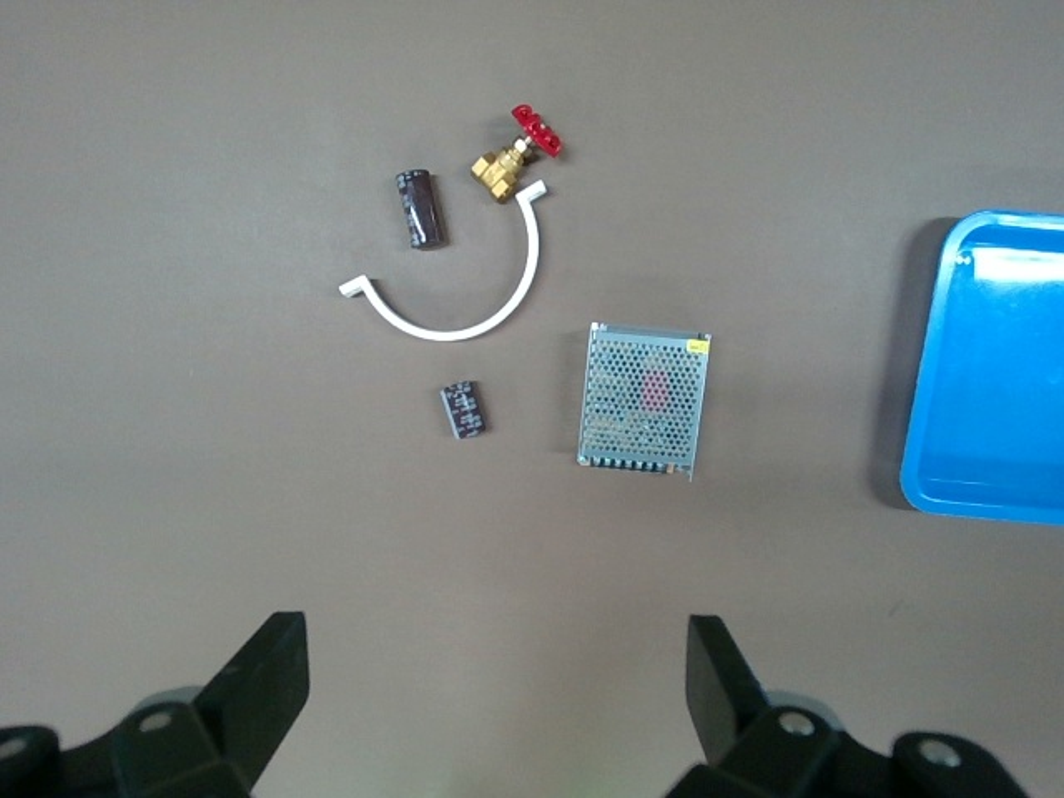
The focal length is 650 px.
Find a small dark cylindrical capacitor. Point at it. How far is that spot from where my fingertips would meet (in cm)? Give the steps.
Where the fingertips would meet: pixel (496, 649), depth ≈ 16.4 cm
Small dark cylindrical capacitor: pixel (416, 183), depth ≈ 54.0 cm
Forward = object depth − fingertip depth = 54.0 − 16.4 = 37.6 cm
Right of the fingertips ≈ -9.1 cm
Down from the fingertips ≈ -24.9 cm
Distance = √(forward² + right² + down²) = √(37.6² + (-9.1)² + (-24.9)²) = 46.0 cm
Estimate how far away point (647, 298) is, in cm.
57.6
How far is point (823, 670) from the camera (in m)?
0.63
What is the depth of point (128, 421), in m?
0.60
